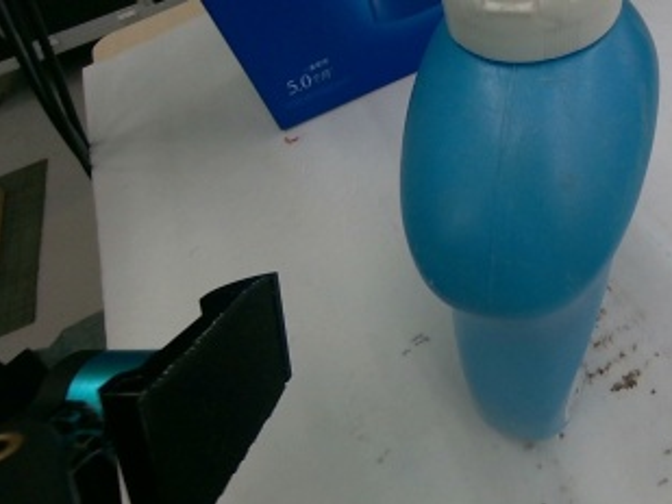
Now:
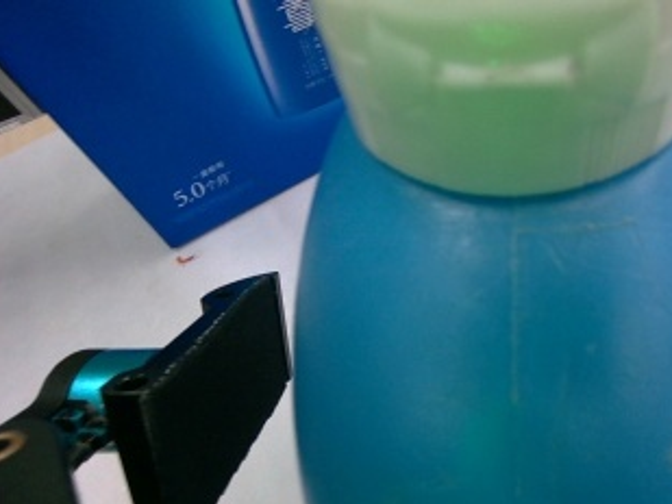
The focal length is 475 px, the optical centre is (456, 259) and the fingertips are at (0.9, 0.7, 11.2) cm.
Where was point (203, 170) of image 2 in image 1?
[311, 64]
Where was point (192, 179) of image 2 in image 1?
[303, 71]
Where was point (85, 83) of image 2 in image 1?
out of view
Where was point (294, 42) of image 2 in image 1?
out of view
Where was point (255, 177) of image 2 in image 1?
[351, 74]
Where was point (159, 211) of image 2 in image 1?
[275, 96]
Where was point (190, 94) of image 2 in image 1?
out of view
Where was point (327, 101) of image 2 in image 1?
[418, 11]
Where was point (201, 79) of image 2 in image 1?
out of view
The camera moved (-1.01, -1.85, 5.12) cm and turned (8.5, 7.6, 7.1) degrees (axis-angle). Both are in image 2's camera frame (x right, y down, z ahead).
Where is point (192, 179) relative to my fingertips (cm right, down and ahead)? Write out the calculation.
Same point in image 1: (303, 71)
Lens distortion: small
Corrected for the turn = (303, 71) rotated by (-8.5, -7.6, -7.1) degrees = (220, 165)
Disparity in x = 220 - 192 = 28 px
Pixels from centre = 220 - 456 = -236 px
Depth = (focal length * move right - pixels from centre * move ahead) / disparity = (475 * (-1.01) - (-236) * 5.12) / 28 = (-479.75 - (-1208.32)) / 28 = 728.57 / 28 = 26.0 cm
Right of the camera = (x - centre x) * depth / focal length = (192 - 456) * 26.0 / 475 = -14.5 cm
Down from the camera = (y - centre y) * depth / focal length = (179 - 259) * 26.0 / 475 = -4.4 cm
Offset = (right, down, depth) - fingertips = (-14.5, -4.4, 26.0) - (0.9, 0.7, 11.2) = (-15.4, -5.1, 14.8) cm
Is that point where the fingertips would close? no
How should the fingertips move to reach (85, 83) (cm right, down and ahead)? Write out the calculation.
Same point in image 1: out of view, so can't triangulate
Depth by eye ≈ 20.8 cm
Right of the camera ≈ -16.4 cm
Down from the camera ≈ -7.8 cm
Offset = (right, down, depth) - fingertips = (-16.4, -7.8, 20.8) - (0.9, 0.7, 11.2) = (-17.3, -8.5, 9.6) cm
Is that point where the fingertips would close? no
